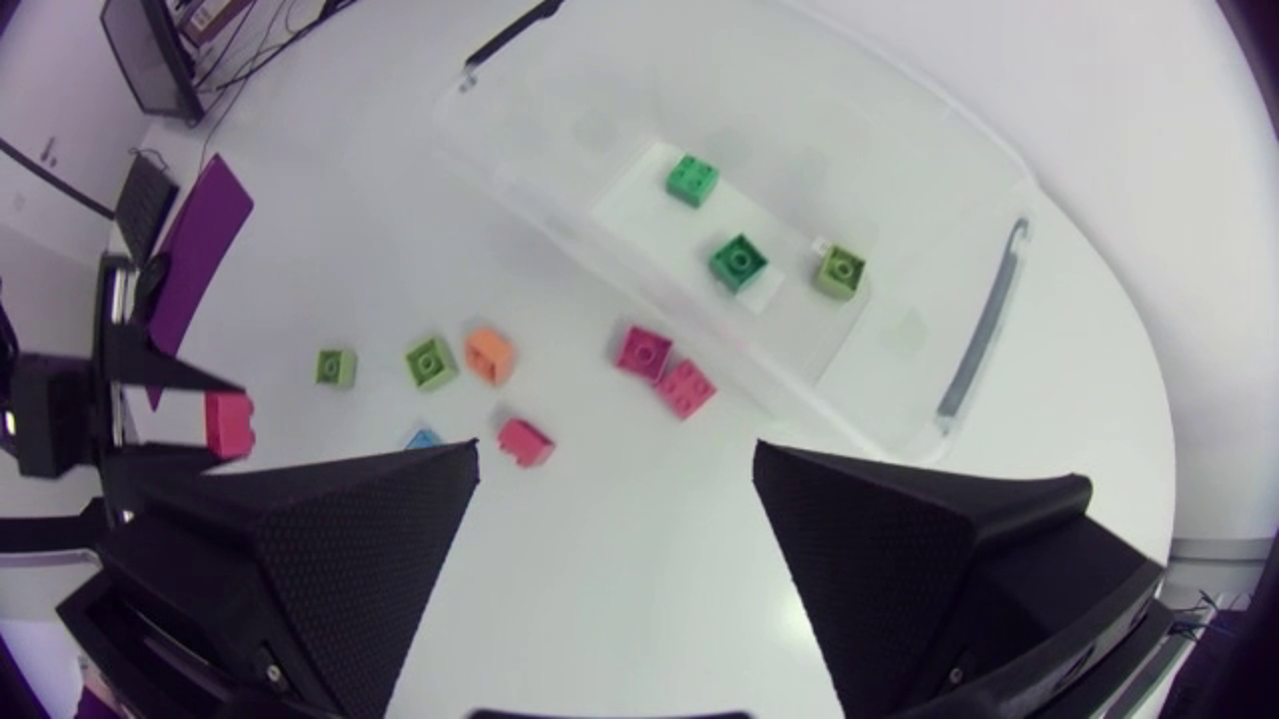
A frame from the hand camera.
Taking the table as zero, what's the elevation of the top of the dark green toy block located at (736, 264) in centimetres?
2.0
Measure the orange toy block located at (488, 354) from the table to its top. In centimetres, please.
3.5
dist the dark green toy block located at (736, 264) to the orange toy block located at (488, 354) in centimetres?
19.3
